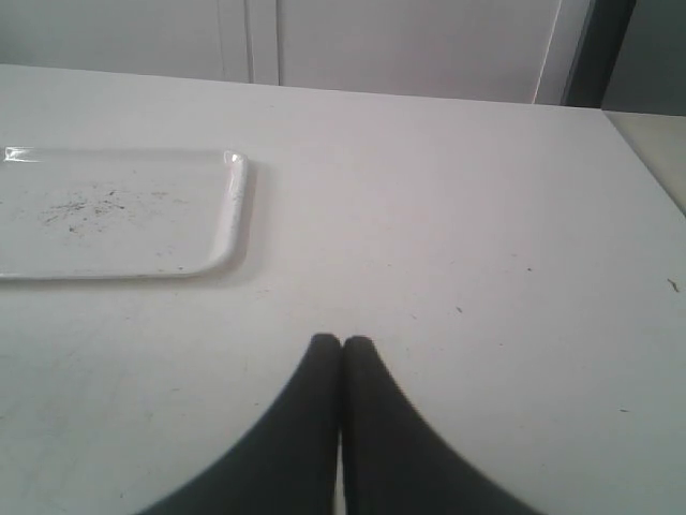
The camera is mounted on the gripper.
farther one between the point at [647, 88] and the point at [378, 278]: The point at [647, 88]
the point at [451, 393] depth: 310 mm
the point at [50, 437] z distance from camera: 279 mm
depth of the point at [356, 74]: 1120 mm
